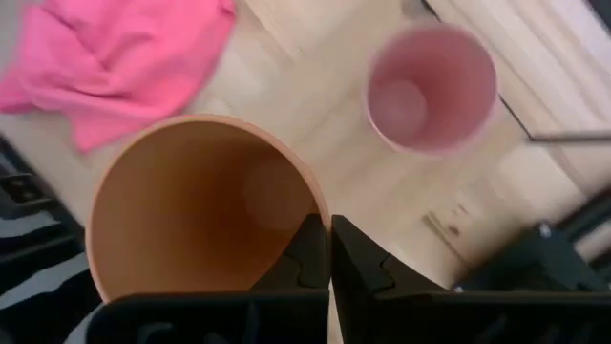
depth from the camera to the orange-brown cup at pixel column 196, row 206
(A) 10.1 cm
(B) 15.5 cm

B

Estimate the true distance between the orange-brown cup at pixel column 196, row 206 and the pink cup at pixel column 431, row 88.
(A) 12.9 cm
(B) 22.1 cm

B

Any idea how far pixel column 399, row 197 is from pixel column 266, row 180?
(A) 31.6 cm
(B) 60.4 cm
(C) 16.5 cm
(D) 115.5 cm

C

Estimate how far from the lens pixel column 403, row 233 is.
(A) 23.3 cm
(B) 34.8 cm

B

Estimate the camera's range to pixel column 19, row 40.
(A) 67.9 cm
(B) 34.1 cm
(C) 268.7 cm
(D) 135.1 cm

B

